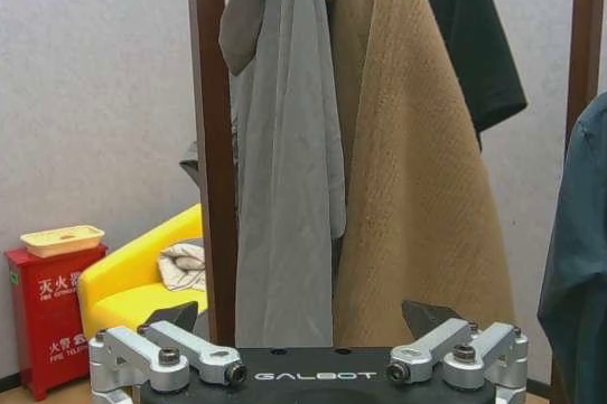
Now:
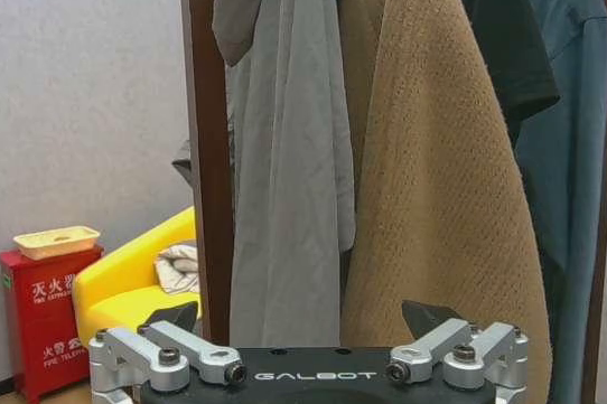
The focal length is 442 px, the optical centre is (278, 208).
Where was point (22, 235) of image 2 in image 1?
[29, 234]
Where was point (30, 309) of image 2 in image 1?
[37, 306]
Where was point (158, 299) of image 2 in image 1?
[161, 296]
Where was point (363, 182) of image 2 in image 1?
[352, 179]
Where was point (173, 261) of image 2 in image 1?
[175, 259]
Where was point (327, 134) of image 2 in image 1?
[320, 138]
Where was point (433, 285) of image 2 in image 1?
[413, 269]
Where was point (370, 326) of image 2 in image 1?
[358, 303]
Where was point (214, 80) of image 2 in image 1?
[220, 88]
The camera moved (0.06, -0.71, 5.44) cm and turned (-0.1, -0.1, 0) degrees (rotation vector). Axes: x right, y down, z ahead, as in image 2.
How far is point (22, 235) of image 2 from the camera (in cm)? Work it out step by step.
Match in image 1: (29, 234)
Lens distortion: small
Corrected for the turn = (29, 234) rotated by (0.1, 0.1, 0) degrees = (30, 233)
Parallax in x = 30 - 22 = 8 px, too small to triangulate
Depth ≈ 177.3 cm
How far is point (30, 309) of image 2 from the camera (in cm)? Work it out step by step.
Match in image 1: (37, 306)
Lens distortion: small
Corrected for the turn = (37, 306) rotated by (0.1, 0.1, 0) degrees = (38, 305)
Parallax in x = 38 - 30 = 8 px, too small to triangulate
Depth ≈ 166.7 cm
